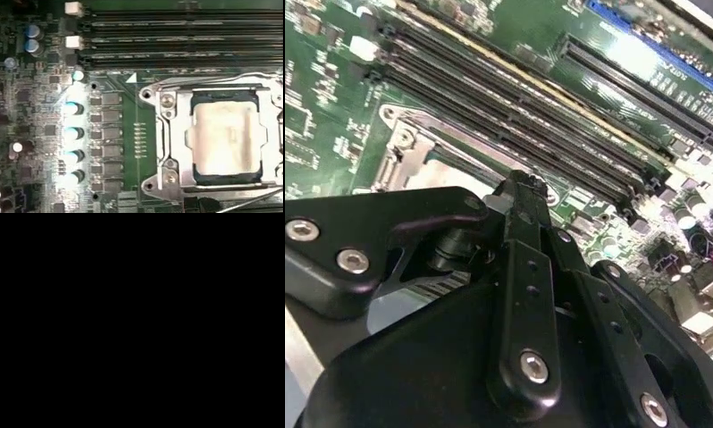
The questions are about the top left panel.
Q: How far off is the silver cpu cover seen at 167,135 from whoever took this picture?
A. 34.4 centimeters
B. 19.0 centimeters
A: B
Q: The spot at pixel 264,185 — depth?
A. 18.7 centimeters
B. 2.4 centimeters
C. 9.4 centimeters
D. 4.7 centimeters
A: A
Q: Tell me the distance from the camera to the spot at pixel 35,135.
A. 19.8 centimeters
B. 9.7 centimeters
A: A
